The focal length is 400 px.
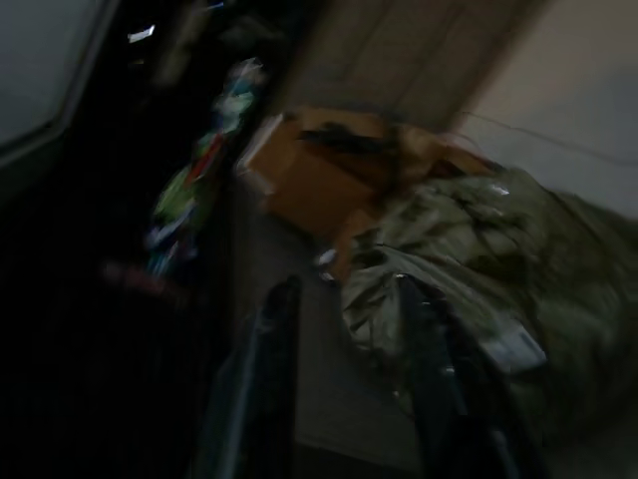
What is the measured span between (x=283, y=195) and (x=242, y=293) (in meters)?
0.341

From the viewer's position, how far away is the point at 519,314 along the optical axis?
65.9 cm

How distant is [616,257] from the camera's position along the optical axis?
0.658 meters

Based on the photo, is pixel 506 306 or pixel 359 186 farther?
pixel 359 186

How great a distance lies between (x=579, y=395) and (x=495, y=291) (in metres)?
0.214

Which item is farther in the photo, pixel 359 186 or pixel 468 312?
pixel 359 186

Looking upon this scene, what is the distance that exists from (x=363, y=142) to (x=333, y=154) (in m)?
0.084

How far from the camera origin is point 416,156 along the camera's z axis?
1.130 m

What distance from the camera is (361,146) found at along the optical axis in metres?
1.037

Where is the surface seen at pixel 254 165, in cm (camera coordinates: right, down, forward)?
(-18.7, -22.3, 112.6)

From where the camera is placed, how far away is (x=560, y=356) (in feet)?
2.078

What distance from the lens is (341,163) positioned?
104.8 centimetres

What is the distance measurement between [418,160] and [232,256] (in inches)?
22.72

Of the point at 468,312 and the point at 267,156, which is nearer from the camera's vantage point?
the point at 468,312

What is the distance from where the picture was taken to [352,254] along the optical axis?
2.939ft

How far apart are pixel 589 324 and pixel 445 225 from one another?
28.0cm

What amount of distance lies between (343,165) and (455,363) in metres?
1.004

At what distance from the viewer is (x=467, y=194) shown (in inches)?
30.55

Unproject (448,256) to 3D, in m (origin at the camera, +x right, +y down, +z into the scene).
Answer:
(0.233, 0.024, 0.729)

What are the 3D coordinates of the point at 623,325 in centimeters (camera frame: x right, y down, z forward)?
(47.0, 12.6, 61.2)

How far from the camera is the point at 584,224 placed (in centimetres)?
69.3
